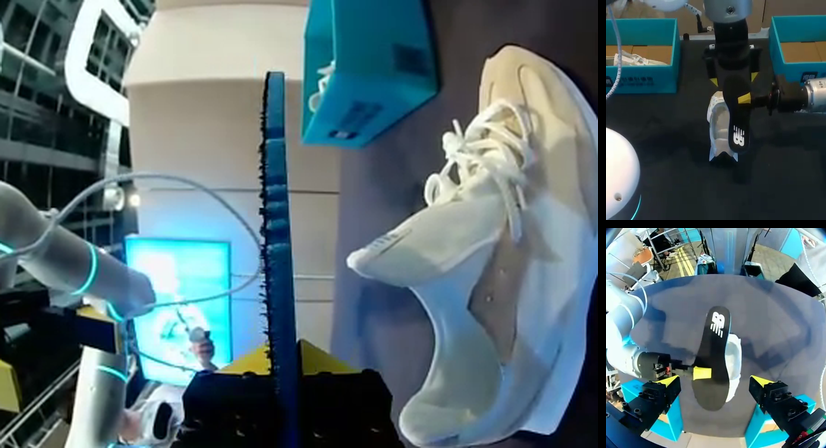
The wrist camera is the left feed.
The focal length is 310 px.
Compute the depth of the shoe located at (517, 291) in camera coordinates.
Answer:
approximately 0.4 feet
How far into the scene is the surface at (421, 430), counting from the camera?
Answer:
approximately 0.5 feet
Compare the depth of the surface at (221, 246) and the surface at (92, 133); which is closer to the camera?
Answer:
the surface at (221, 246)
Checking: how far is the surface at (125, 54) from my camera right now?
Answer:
approximately 17.7 feet
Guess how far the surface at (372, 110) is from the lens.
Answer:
approximately 1.5 feet
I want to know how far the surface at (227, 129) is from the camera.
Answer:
approximately 5.6 feet
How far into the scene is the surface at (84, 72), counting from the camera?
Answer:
approximately 13.2 feet
